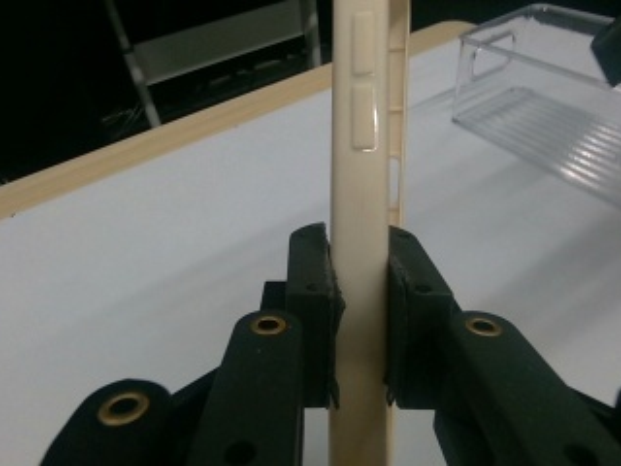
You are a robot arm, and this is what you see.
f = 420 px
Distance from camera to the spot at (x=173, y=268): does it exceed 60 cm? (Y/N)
N.

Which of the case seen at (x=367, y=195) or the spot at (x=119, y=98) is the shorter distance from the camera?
case seen at (x=367, y=195)

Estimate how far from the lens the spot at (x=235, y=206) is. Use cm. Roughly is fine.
32

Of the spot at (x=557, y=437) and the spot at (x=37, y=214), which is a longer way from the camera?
spot at (x=37, y=214)

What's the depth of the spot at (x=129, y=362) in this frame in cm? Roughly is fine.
24

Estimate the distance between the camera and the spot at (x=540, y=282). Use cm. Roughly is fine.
24

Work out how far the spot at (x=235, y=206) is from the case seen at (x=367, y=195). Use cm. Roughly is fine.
25

